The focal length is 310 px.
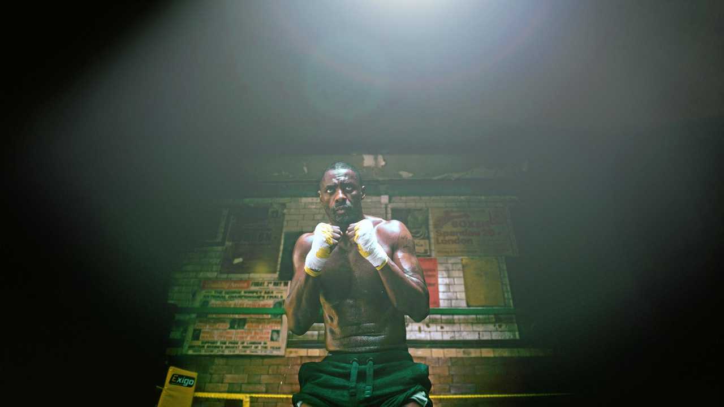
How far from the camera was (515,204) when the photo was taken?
3.59 metres

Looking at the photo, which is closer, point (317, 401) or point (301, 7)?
point (317, 401)

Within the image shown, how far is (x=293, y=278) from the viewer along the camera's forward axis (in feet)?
7.71

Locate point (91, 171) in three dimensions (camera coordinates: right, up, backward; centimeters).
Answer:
(-227, 27, -257)

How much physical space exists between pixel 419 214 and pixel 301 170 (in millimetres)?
1517

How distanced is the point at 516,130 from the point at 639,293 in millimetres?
1971

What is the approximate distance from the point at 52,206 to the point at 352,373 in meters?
2.50

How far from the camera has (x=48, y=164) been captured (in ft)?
7.43

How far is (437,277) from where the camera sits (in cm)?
318

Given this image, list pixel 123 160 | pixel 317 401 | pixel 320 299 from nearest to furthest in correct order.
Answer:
pixel 317 401 → pixel 320 299 → pixel 123 160

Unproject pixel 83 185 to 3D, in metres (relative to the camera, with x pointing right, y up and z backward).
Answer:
(-2.27, 0.15, -2.50)

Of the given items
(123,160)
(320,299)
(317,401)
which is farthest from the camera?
(123,160)

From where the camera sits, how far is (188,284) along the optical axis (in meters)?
3.22

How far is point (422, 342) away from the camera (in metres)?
2.95

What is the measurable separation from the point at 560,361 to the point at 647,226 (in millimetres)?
1476

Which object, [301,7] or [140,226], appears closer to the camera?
[301,7]

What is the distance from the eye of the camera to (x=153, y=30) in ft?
7.66

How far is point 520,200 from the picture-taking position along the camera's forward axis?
3.61 metres

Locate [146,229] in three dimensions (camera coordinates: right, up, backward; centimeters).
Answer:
(-217, -26, -310)

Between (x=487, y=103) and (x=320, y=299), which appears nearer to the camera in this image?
(x=320, y=299)

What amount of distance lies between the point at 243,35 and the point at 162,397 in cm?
314

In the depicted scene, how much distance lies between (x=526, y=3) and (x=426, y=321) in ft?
9.27

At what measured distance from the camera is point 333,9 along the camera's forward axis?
2.35 meters
